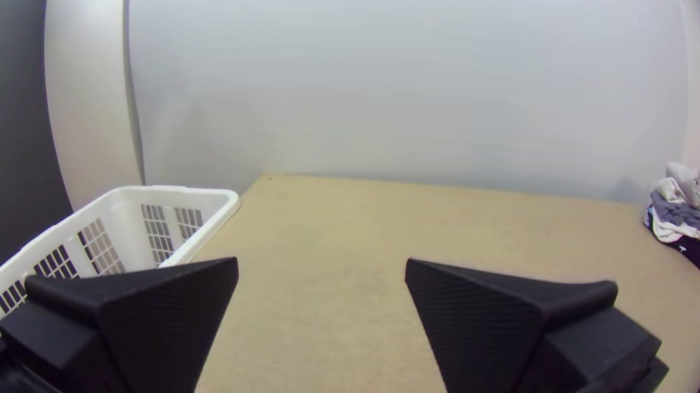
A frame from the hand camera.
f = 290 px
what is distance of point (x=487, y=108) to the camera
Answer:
52.6 cm
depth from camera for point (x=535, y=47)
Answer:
45.6 cm
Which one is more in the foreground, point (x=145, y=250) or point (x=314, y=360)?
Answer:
Point (x=314, y=360)
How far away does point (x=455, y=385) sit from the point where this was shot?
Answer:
7.1 cm
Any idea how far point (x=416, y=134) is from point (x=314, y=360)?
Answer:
46.4 cm
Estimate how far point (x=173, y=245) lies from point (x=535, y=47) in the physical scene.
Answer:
91.9 cm
